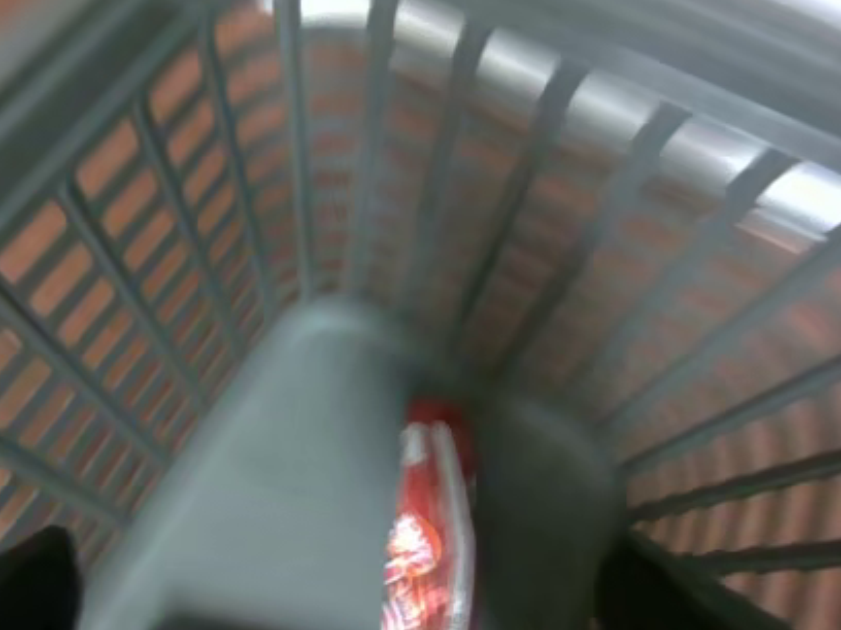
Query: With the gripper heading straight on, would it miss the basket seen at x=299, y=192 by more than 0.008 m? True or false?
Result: True
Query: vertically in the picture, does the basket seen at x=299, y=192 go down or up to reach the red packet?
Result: Down
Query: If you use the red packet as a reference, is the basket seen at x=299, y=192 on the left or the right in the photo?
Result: Left
